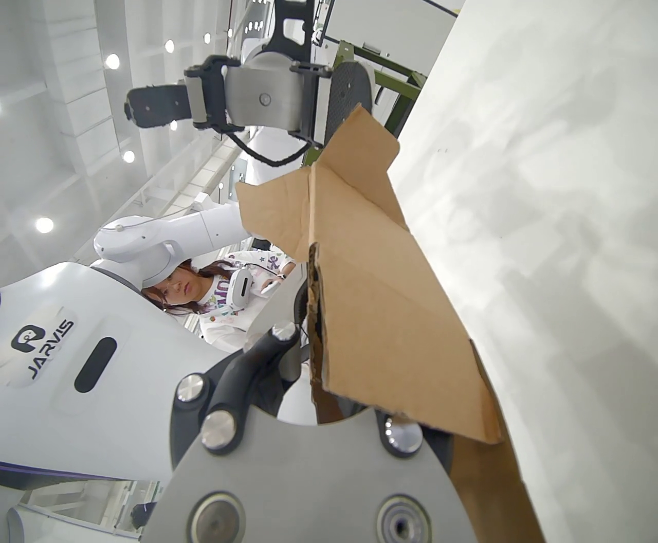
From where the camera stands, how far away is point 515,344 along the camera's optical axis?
0.200m

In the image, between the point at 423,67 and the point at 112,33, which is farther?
the point at 112,33

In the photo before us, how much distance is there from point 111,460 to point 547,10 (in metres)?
0.714

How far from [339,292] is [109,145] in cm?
561.1

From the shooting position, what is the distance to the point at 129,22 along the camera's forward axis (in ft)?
10.803

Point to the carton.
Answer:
(376,287)

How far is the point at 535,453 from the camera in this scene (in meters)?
0.159

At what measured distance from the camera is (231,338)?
2.908 feet

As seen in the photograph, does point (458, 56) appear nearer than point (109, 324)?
No

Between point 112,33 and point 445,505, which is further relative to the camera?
point 112,33

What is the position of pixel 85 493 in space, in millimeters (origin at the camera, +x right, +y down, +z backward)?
(-3063, 3024, -2583)

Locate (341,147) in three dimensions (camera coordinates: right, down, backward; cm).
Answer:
(0.8, -6.1, -13.5)

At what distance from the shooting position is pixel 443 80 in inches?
15.47

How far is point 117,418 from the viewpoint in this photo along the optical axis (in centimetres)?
28.1

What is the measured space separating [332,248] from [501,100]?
1.055 feet

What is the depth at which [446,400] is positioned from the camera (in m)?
0.070

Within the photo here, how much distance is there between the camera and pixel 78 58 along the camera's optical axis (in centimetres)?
308.5

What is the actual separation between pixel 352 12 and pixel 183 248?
139.7cm
